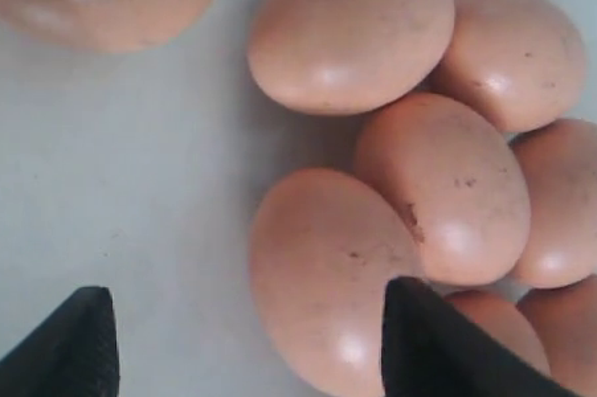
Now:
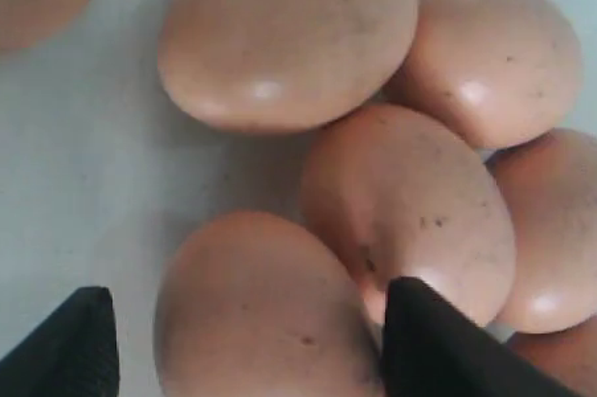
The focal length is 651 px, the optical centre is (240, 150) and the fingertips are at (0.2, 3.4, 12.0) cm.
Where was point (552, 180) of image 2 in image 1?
[561, 158]
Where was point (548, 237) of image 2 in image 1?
[557, 205]
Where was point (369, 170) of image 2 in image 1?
[414, 141]
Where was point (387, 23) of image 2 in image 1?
[433, 24]
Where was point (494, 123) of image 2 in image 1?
[515, 110]
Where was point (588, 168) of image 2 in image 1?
[591, 149]
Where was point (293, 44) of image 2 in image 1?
[360, 40]
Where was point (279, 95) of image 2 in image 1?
[348, 81]
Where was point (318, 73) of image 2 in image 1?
[379, 63]
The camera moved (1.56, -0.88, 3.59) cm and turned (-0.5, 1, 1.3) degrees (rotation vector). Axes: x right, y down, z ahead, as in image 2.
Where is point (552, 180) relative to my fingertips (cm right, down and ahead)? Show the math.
In image 1: (561, 158)
Lens distortion: small
With the camera's turn undone = (561, 158) rotated by (0.5, -1, -1.3) degrees = (547, 145)
Parallax in y = 145 - 180 = -35 px
Pixels from centre = 145 - 150 = -5 px
Depth = (focal length * move down - pixels from centre * move ahead) / parallax = (651 * (-0.88) - (-5) * 3.59) / (-35) = (-572.88 - (-17.95)) / (-35) = -554.93 / (-35) = 15.9 cm
Right of the camera = (x - centre x) * depth / focal length = (552 - 240) * 15.9 / 651 = 7.6 cm
Down from the camera = (y - centre y) * depth / focal length = (180 - 150) * 15.9 / 651 = 0.7 cm
Offset = (right, down, depth) - fingertips = (7.6, 0.7, 15.9) - (0.2, 3.4, 12.0) = (7.4, -2.7, 3.9) cm
Between the fingers? no
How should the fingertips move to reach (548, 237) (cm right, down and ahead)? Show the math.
In image 1: (557, 205)
Lens distortion: small
With the camera's turn undone = (557, 205) rotated by (0.5, -1, -1.3) degrees = (544, 192)
Parallax in y = 192 - 237 = -45 px
Pixels from centre = 192 - 150 = 42 px
Depth = (focal length * move down - pixels from centre * move ahead) / parallax = (651 * (-0.88) - 42 * 3.59) / (-45) = (-572.88 - 150.78) / (-45) = -723.66 / (-45) = 16.1 cm
Right of the camera = (x - centre x) * depth / focal length = (548 - 240) * 16.1 / 651 = 7.6 cm
Down from the camera = (y - centre y) * depth / focal length = (237 - 150) * 16.1 / 651 = 2.2 cm
Offset = (right, down, depth) - fingertips = (7.6, 2.2, 16.1) - (0.2, 3.4, 12.0) = (7.4, -1.2, 4.1) cm
Between the fingers? no
